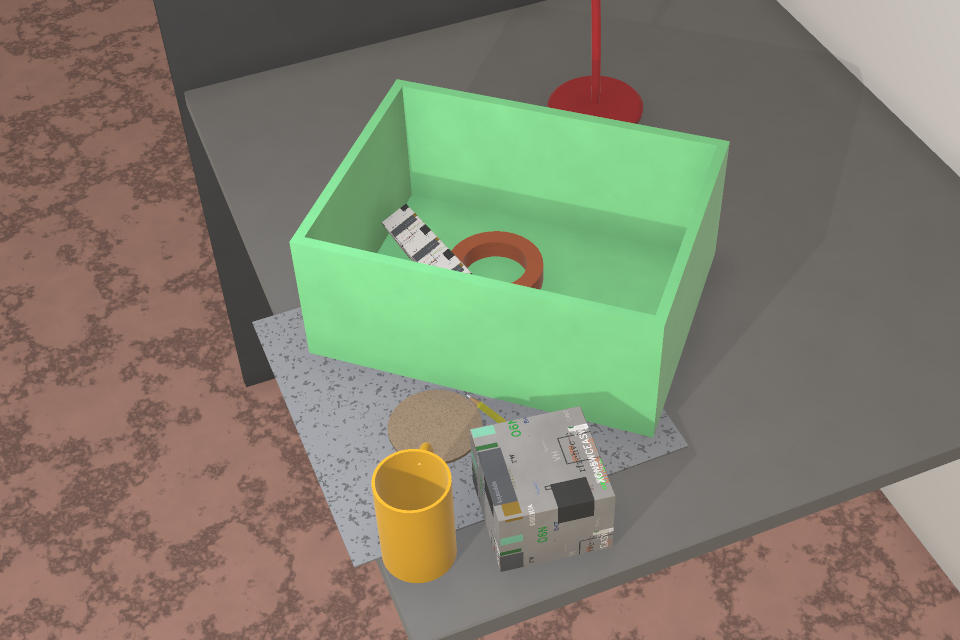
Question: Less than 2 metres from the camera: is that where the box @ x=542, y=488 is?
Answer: Yes

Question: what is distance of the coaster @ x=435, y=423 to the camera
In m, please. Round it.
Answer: 1.4 metres

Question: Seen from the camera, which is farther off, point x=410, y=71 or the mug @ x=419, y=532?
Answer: Point x=410, y=71

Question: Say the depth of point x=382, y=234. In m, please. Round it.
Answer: 1.6 metres

